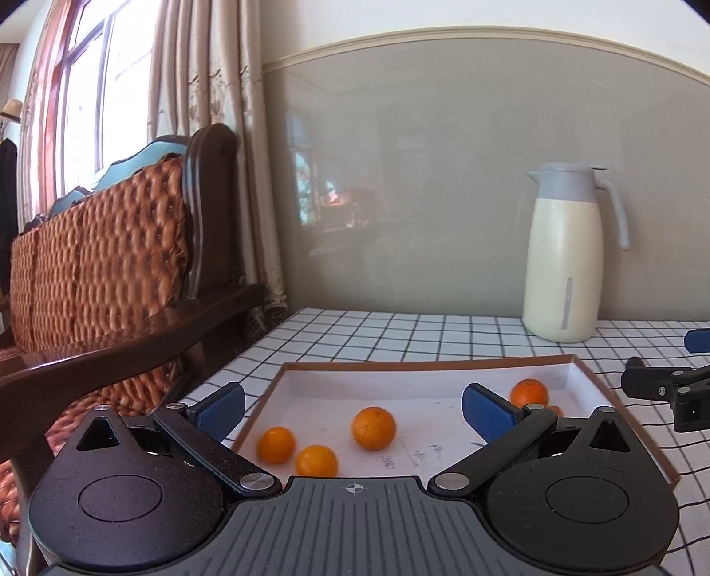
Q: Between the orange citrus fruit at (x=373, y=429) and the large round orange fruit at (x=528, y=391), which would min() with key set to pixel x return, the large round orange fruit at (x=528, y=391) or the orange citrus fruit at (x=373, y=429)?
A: The orange citrus fruit
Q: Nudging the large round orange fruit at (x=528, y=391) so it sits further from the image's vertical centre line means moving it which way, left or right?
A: Right
